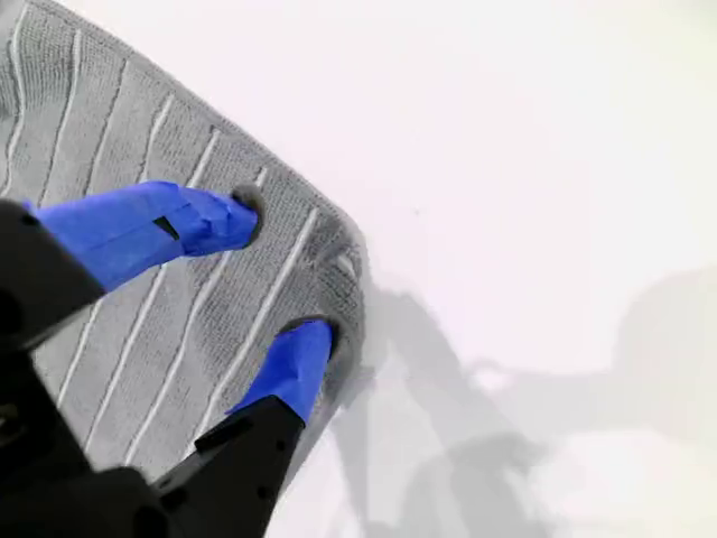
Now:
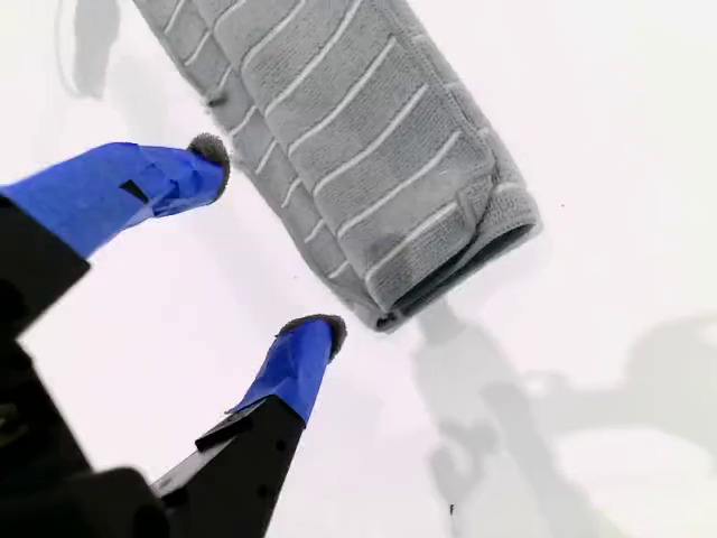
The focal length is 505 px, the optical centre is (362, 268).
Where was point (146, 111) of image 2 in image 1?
out of view
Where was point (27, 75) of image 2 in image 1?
out of view
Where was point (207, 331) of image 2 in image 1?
out of view
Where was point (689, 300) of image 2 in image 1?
out of view
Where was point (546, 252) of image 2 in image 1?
out of view
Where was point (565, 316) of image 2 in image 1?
out of view
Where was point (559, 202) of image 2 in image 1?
out of view
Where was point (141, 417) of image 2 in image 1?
out of view
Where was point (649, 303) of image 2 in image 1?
out of view
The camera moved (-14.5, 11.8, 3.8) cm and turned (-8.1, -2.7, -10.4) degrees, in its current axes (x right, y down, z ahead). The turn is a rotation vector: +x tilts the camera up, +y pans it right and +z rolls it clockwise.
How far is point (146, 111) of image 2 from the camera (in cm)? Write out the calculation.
In image 1: out of view, so can't triangulate
Depth ~ 29.8 cm
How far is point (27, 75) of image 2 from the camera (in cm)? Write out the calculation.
In image 1: out of view, so can't triangulate
Depth ~ 34.2 cm
